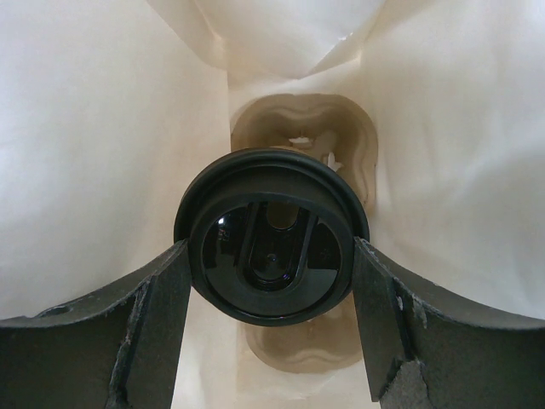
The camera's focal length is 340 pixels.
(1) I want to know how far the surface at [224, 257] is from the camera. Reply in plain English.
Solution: The camera's distance to the surface at [224, 257] comes out to 149 millimetres.
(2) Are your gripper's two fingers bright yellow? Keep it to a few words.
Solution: No, they're dark.
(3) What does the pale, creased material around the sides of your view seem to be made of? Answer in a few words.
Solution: Paper
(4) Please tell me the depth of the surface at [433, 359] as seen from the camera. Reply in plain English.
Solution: Along the camera's viewing axis, the surface at [433, 359] is 72 millimetres out.
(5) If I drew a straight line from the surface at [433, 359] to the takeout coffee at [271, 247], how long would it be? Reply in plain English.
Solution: The 3D distance between the surface at [433, 359] and the takeout coffee at [271, 247] comes to 89 millimetres.
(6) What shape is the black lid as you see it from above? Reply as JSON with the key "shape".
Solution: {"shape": "round"}
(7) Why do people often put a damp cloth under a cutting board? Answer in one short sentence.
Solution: It keeps the board from sliding around while they chop.
